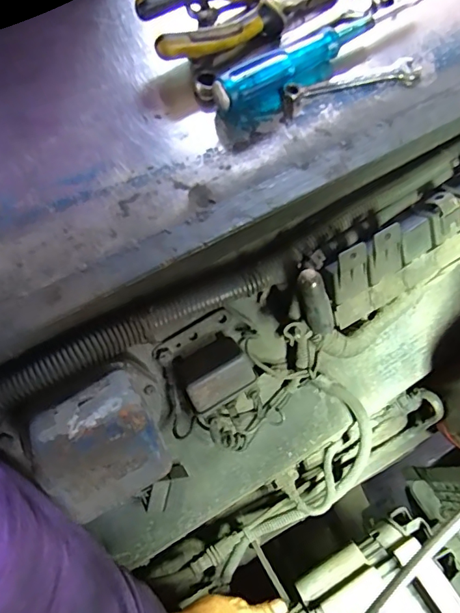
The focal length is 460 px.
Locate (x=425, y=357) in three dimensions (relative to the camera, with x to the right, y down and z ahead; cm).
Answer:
(18.8, 4.8, 45.0)

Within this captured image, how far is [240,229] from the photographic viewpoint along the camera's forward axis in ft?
0.963

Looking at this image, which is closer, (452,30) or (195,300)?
(195,300)

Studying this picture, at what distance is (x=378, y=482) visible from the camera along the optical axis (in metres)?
1.083

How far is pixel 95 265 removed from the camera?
0.921 ft

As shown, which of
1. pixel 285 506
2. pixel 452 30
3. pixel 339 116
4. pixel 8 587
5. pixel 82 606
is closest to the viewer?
pixel 8 587

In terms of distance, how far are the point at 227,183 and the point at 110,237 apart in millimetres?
86

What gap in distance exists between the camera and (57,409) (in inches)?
10.34

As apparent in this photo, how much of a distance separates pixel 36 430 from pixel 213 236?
15.1 cm

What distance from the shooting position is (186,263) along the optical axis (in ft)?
0.957

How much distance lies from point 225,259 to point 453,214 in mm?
168

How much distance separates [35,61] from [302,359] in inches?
12.15

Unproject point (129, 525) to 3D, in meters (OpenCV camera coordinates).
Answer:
(-0.079, 0.173, 0.373)

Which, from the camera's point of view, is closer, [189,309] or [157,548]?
[189,309]

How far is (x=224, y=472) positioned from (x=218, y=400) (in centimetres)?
10.2

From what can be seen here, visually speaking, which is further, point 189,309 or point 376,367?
point 376,367

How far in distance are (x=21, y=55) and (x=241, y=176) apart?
204 millimetres

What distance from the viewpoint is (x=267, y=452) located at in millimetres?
408

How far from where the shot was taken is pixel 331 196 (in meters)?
0.325

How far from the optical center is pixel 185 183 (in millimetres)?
309

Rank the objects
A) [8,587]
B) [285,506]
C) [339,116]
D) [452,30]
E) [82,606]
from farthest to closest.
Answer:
1. [285,506]
2. [452,30]
3. [339,116]
4. [82,606]
5. [8,587]

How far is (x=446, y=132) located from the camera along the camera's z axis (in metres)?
0.333

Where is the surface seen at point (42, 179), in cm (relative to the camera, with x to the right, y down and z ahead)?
(-12.5, -8.5, 30.3)
